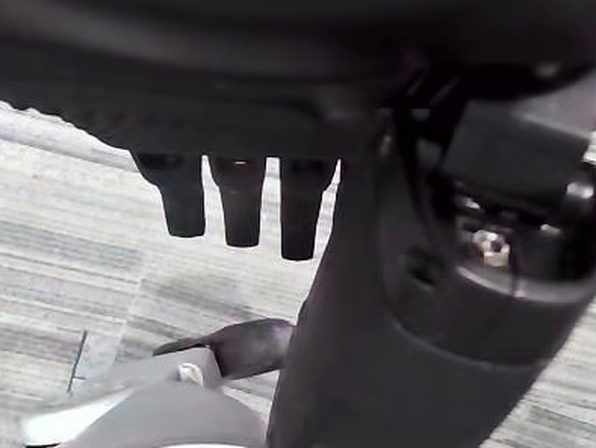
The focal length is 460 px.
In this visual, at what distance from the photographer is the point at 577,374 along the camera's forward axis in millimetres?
659

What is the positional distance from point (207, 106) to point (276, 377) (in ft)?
1.936

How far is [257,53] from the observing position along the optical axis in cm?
4.9

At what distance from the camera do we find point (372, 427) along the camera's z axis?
0.069 m

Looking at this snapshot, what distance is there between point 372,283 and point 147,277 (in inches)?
23.23

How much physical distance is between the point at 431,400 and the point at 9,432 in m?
0.667

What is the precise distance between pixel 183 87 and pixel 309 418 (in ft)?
0.203

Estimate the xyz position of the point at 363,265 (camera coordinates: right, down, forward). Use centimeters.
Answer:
(0.9, 0.6, 6.4)

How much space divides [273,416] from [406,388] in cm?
5.4

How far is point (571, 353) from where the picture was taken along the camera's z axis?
2.175 ft

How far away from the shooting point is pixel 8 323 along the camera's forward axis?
580 millimetres

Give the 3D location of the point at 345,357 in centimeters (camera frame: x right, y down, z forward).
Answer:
(0.7, 2.1, 6.9)

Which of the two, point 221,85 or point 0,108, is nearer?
point 221,85

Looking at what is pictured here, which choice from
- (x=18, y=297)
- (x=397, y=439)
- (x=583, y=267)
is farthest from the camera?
(x=18, y=297)

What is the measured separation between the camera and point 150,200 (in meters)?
0.629

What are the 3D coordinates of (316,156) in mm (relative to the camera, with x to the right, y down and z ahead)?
(3, -10, 73)

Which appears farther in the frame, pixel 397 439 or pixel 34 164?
pixel 34 164

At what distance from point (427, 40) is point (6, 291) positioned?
67.3 centimetres

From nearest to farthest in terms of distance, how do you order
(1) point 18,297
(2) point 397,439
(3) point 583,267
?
(3) point 583,267 < (2) point 397,439 < (1) point 18,297

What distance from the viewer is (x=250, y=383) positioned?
60.1 cm

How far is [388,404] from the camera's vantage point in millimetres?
65

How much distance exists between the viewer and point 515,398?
0.056 m

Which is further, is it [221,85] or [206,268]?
[206,268]
